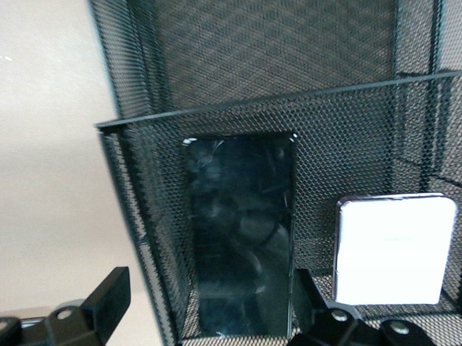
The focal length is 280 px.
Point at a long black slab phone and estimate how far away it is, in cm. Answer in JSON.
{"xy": [241, 245], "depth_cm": 19.7}
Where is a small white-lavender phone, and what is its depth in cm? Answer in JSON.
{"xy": [393, 248], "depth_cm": 19.0}
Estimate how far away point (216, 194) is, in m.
0.185
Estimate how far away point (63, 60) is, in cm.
28.9
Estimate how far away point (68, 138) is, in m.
0.315
